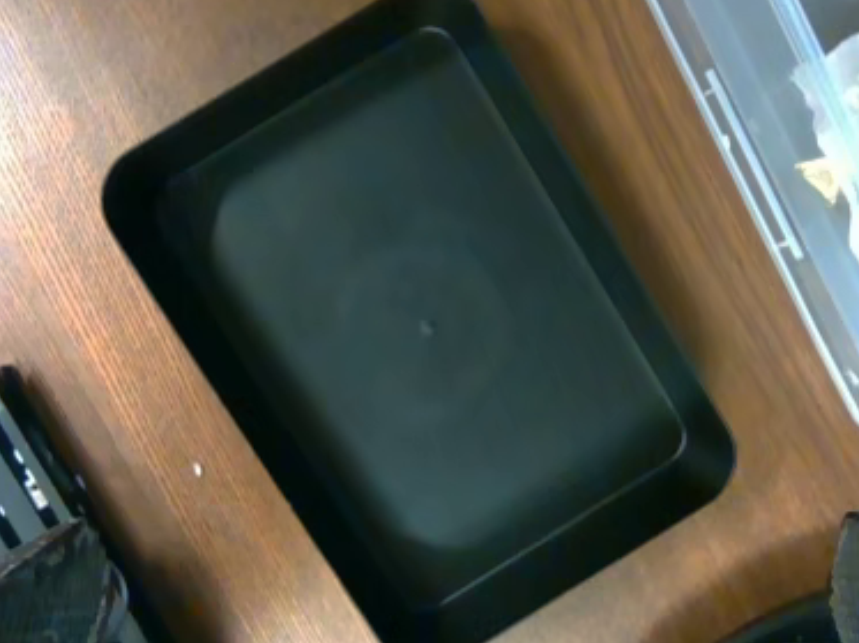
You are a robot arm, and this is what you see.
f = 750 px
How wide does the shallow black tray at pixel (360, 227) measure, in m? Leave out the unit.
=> 0.198
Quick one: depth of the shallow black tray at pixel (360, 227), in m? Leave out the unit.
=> 0.364
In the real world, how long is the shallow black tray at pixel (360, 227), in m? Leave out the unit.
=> 0.280
